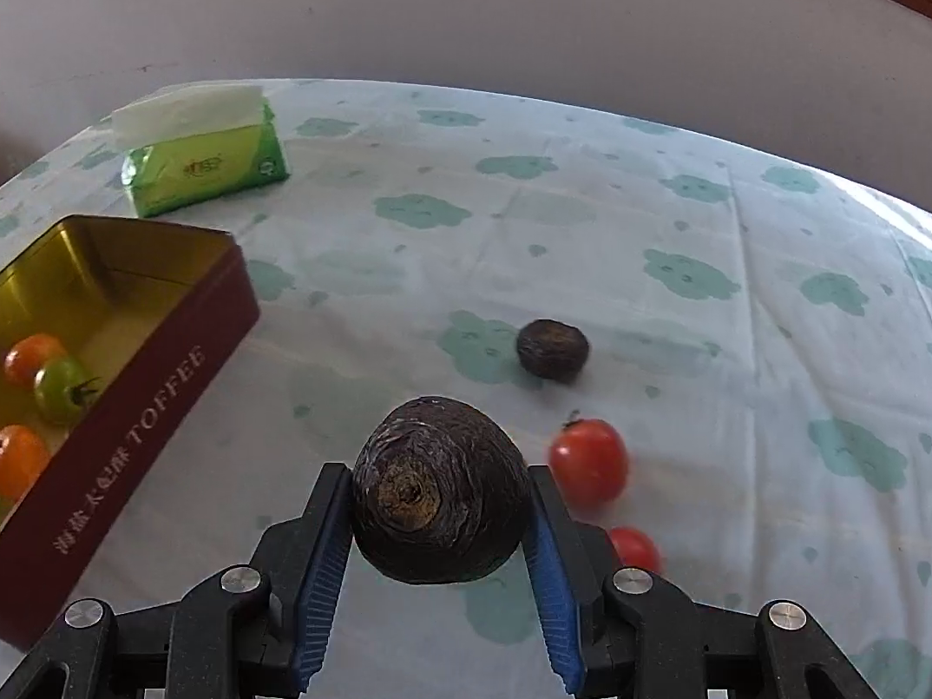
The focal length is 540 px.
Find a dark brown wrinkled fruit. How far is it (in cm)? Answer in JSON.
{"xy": [443, 494], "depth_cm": 10.1}
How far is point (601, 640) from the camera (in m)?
0.066
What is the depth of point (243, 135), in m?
0.382
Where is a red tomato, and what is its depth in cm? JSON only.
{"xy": [636, 549], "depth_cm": 16.5}
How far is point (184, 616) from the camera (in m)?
0.064
